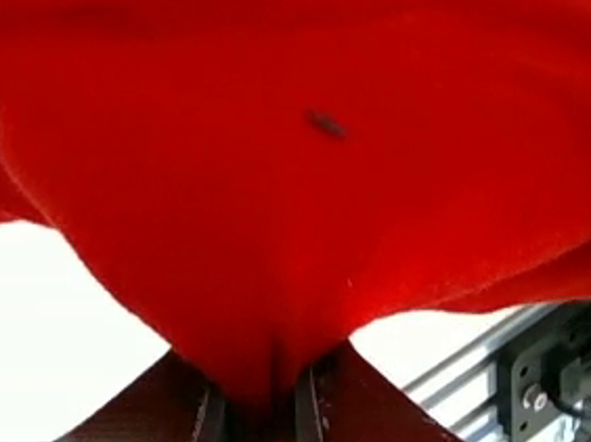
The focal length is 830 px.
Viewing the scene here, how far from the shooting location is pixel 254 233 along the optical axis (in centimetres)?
12.0

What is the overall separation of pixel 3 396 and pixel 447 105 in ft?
0.600

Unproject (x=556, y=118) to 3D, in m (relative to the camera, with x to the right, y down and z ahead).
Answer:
(0.050, -0.020, 0.164)

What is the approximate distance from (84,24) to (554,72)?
9.9 centimetres

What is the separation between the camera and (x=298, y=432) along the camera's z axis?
8.4 cm

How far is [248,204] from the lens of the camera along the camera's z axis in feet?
0.408

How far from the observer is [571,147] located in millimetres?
165

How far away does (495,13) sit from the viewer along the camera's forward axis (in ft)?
0.565

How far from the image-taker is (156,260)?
11.7 cm

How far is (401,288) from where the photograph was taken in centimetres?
13.6

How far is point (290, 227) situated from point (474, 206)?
4.3cm

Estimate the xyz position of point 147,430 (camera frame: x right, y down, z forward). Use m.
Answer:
(-0.015, 0.021, 0.084)

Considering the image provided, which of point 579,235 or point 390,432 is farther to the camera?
point 579,235

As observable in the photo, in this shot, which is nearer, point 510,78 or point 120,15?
point 510,78

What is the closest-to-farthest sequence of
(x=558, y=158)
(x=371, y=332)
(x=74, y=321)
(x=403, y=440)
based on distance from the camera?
1. (x=403, y=440)
2. (x=558, y=158)
3. (x=74, y=321)
4. (x=371, y=332)

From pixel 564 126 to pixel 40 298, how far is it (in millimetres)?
171

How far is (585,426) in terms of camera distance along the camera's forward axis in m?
0.516

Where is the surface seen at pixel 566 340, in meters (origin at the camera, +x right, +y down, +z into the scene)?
(0.143, 0.063, 0.456)

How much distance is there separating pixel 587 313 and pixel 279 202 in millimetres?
374

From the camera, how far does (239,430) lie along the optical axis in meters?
0.104

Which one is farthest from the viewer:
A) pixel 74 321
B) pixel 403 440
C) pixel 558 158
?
pixel 74 321

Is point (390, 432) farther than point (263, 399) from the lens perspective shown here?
No
